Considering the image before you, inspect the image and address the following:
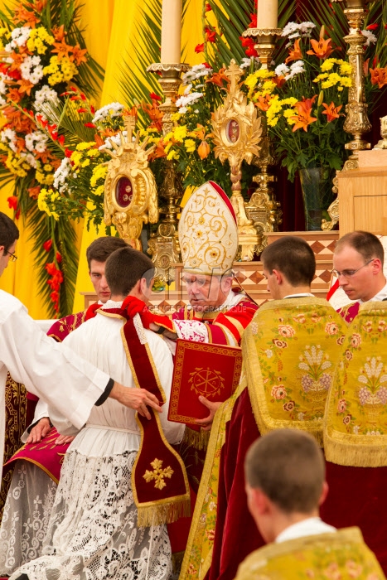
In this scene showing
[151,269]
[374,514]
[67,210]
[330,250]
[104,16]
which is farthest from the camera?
[104,16]

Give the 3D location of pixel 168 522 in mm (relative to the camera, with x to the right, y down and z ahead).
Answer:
(-102, 954, 7742)

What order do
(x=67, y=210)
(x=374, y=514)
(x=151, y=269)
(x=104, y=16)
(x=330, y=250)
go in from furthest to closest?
(x=104, y=16) > (x=67, y=210) > (x=330, y=250) > (x=151, y=269) > (x=374, y=514)

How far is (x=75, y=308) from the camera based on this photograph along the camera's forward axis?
15.3 metres

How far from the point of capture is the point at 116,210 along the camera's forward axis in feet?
40.4

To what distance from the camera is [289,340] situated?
6825 millimetres

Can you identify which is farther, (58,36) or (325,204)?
(58,36)

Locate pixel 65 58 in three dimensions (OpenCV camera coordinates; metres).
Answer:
(-1.06, -1.92, 15.67)

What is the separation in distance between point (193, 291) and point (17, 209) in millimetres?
8377

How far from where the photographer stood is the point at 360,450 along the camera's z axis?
6.46 m

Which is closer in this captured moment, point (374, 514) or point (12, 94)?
point (374, 514)

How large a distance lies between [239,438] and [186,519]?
148 cm

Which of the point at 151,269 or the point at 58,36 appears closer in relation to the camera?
the point at 151,269

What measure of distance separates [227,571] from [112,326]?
1.38 meters

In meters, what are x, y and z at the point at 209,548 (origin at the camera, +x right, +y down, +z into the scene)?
(0.06, 0.98, 7.18)

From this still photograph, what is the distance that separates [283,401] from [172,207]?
616 cm

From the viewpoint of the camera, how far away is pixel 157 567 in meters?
7.67

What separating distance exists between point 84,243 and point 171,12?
3378 mm

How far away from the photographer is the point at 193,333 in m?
7.77

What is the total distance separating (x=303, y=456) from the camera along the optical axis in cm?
391

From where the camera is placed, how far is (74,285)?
1700cm

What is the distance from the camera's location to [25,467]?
882cm

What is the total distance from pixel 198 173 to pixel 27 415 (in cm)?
305
